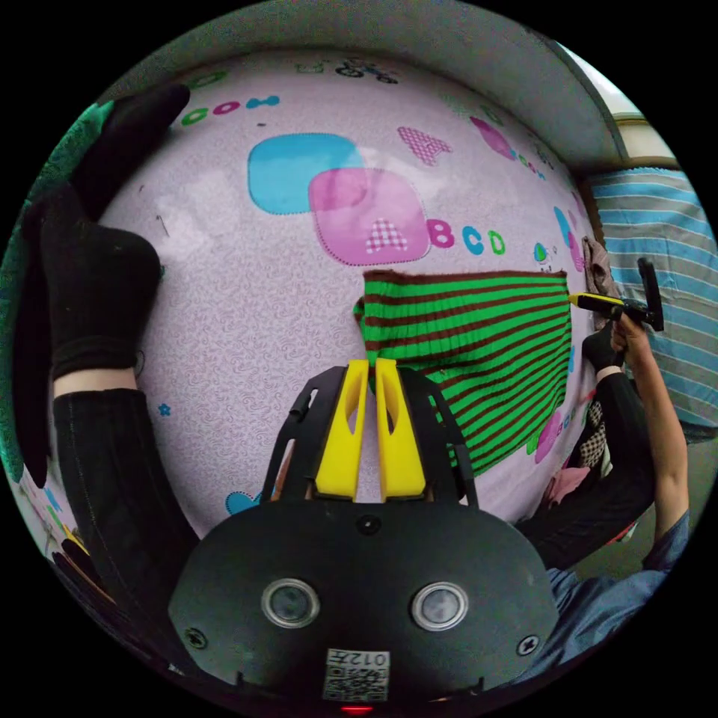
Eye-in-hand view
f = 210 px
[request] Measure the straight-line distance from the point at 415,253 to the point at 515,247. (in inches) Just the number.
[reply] 7.5
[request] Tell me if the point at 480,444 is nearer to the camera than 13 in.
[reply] Yes.
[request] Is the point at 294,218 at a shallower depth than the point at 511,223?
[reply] Yes.
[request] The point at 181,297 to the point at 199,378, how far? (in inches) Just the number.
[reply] 2.7
